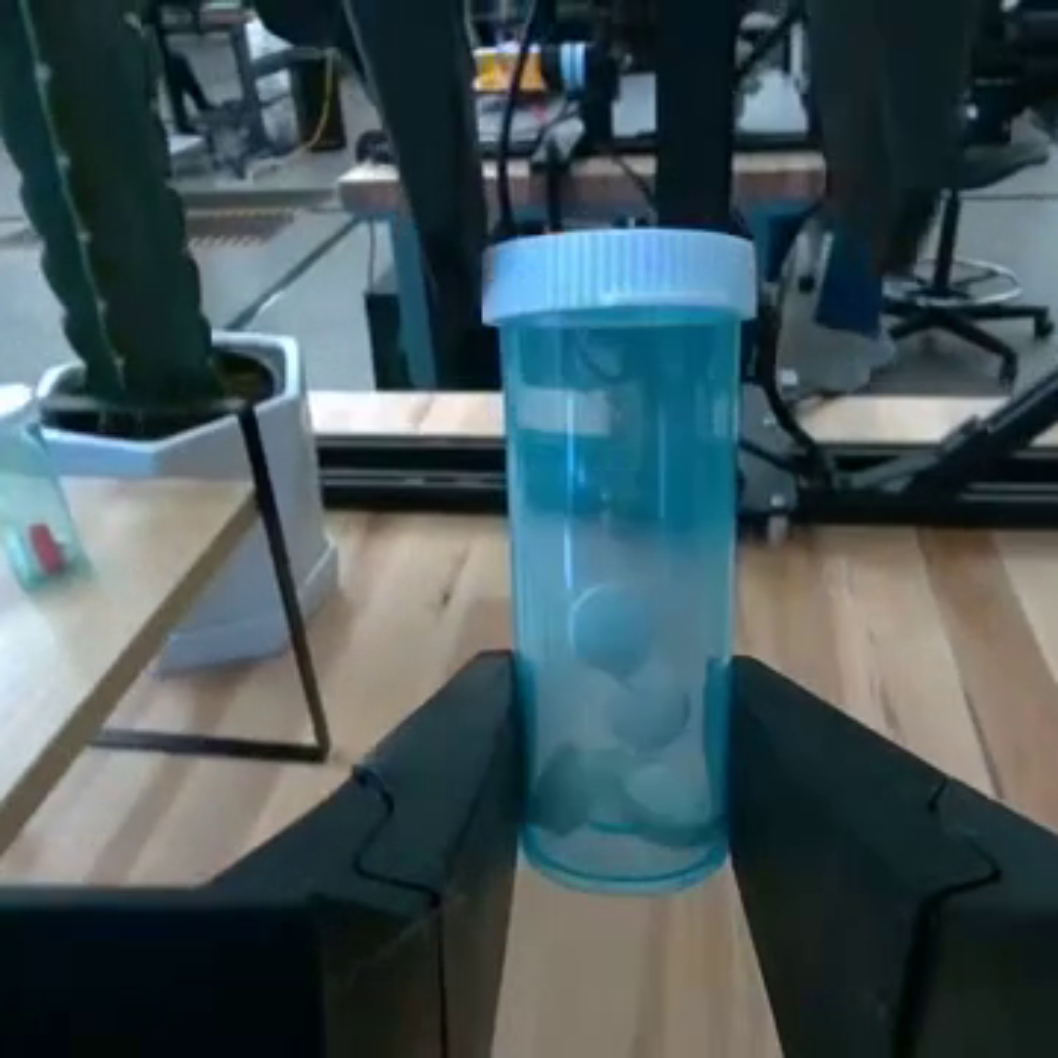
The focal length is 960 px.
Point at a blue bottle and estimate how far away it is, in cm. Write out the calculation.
Position in the image: (621, 307)
Opposite edges: (620, 230), (620, 891)
Apparent size = 891 - 230 = 661 px
Actual size ≈ 6.4 cm
Distance from the camera = focal length × actual size / apparent size = 960 × 6.4 / 661 = 9.3 cm
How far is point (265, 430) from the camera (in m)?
0.45
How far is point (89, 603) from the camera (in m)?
0.30
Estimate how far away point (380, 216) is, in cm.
151.7
